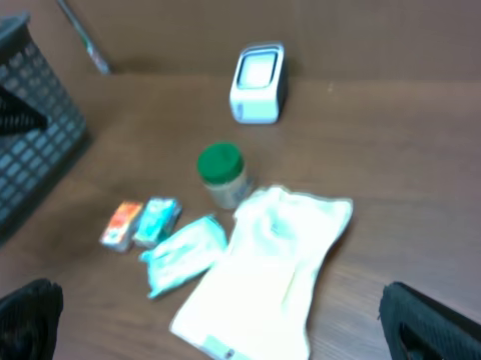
Along the tool axis, the green-lidded jar sits beyond the tool tip by 13.8 inches.
To line the gripper up with the green-lidded jar, it needs to move 0.5 inches to the left.
